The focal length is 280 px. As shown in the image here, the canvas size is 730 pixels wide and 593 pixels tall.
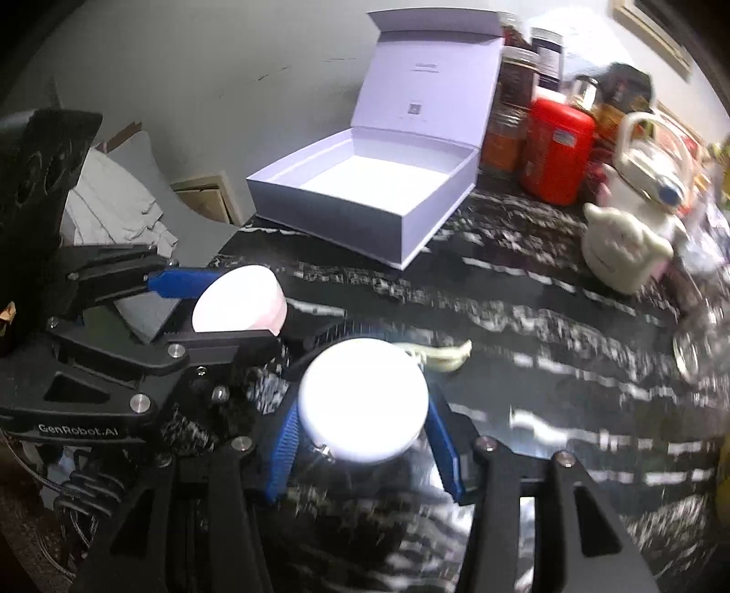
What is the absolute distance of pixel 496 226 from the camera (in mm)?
290

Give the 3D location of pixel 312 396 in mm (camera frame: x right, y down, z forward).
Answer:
(-17, 29, 95)

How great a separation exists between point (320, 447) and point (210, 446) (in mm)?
132

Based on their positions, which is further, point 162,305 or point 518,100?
point 162,305

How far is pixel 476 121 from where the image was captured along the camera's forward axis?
29.6 centimetres

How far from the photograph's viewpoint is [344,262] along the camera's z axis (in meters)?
0.269

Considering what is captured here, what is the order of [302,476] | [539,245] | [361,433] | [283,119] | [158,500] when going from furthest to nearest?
[283,119], [539,245], [302,476], [361,433], [158,500]

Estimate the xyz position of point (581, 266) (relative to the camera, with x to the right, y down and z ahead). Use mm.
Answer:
(249, -55, 243)

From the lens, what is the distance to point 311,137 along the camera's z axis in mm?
592

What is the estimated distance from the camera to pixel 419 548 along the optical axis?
0.390 ft

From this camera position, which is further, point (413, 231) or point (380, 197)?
point (380, 197)

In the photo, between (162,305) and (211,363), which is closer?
(211,363)

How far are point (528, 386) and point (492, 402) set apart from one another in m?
0.033

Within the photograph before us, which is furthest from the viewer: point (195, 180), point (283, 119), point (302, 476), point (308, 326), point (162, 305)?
point (195, 180)

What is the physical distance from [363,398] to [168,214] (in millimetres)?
940

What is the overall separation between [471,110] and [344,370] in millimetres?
396

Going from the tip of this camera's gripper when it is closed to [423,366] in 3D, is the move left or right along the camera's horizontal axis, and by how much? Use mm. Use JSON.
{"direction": "right", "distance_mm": 41}

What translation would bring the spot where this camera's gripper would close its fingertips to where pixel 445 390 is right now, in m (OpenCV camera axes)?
(0.056, 0.015, 0.052)

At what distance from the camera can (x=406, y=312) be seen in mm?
225

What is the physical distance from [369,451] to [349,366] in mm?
31

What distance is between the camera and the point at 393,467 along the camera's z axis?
0.153m

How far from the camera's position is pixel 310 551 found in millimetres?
121

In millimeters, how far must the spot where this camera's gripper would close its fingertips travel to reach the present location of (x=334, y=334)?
72

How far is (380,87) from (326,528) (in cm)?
55.1

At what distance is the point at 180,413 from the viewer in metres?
0.182

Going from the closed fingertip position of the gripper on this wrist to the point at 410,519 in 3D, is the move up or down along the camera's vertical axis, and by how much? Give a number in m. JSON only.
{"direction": "down", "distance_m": 0.083}

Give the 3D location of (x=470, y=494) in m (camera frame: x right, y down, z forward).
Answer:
(0.030, 0.050, 0.063)
